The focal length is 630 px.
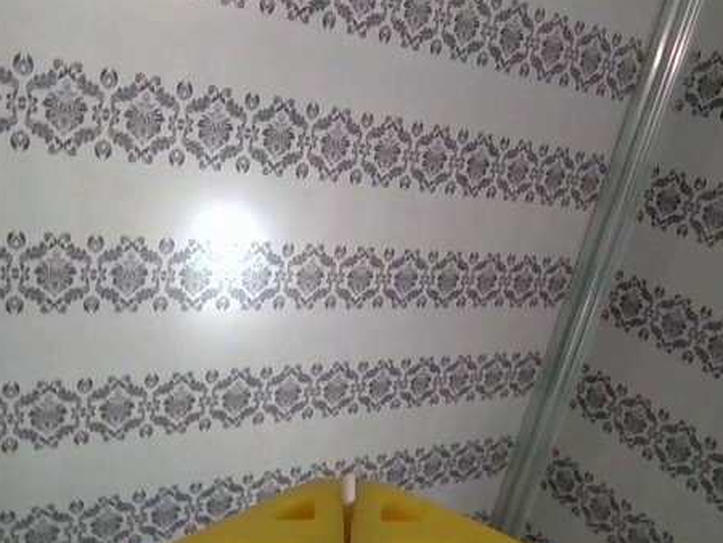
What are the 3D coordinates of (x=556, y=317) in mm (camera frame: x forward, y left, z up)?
(856, -262, -62)

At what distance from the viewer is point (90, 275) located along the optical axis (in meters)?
0.53

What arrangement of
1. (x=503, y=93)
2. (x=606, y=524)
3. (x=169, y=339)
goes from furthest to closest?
(x=606, y=524) > (x=503, y=93) > (x=169, y=339)

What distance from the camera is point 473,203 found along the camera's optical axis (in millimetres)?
710

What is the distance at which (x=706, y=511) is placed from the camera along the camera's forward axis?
2.350 ft

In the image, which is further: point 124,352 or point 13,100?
point 124,352

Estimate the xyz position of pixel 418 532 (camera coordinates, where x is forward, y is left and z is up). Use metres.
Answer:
(0.074, -0.007, -0.031)

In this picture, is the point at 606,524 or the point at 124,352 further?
the point at 606,524

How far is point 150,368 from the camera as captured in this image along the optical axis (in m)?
0.58

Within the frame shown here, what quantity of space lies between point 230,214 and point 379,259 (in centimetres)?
17.7

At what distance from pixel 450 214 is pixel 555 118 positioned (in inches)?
6.55

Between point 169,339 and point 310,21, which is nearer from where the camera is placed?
point 310,21

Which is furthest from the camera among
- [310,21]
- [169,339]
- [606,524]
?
[606,524]

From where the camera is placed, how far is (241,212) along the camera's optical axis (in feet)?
1.89

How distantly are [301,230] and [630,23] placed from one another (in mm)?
451

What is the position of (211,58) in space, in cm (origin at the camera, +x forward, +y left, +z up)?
(51.5, 12.3, 17.4)

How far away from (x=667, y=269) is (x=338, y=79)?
1.501ft

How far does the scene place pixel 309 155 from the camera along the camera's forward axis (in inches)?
23.25

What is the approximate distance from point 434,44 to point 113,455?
1.652 ft

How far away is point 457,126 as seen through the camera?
2.172 ft

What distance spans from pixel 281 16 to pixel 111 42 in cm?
14.1

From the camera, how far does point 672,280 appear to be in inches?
29.58

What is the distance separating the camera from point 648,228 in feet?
2.55
